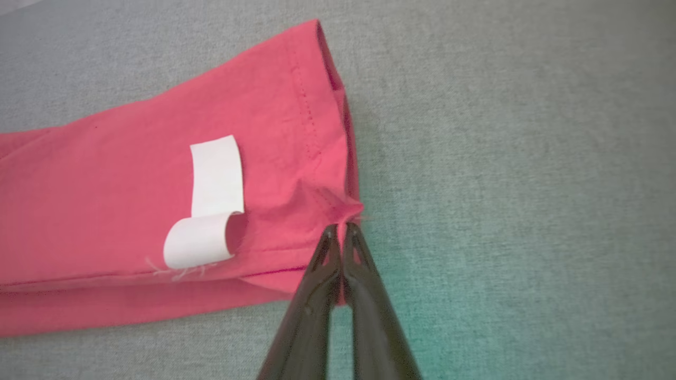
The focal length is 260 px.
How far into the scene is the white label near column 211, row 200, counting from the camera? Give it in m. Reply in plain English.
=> It's roughly 0.131m from the lens.
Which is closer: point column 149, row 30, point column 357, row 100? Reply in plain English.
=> Point column 357, row 100 is the nearer one.
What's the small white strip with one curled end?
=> Looks like a blank tag or label
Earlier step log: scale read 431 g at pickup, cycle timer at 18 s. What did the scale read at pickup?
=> 431 g
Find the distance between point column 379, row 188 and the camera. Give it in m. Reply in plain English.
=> The camera is 0.138m from point column 379, row 188.
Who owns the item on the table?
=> Can't tell from the photo
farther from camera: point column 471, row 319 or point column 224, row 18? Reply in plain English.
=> Point column 224, row 18 is further.
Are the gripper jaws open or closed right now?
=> Closed, or nearly so
